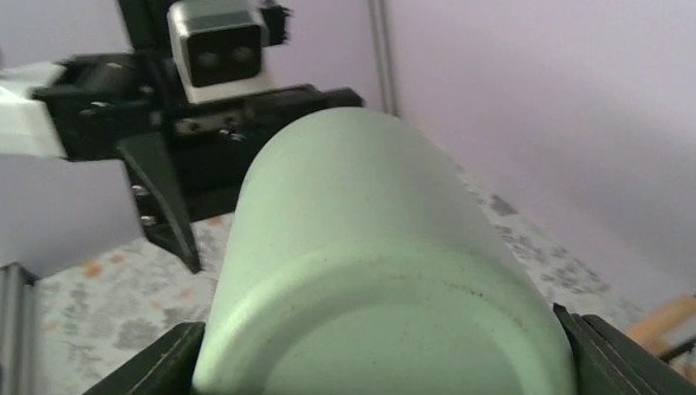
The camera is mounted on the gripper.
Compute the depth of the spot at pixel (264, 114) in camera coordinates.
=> The depth is 29.6 centimeters.
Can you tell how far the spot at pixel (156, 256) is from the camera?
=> 85.2 centimeters.
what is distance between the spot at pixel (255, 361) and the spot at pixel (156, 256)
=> My estimate is 83.3 centimeters.
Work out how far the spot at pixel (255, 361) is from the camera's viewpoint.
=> It's 7.7 centimeters away.
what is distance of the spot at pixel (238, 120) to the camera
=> I'd estimate 30.5 centimeters.
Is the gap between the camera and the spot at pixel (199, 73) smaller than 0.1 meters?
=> nope
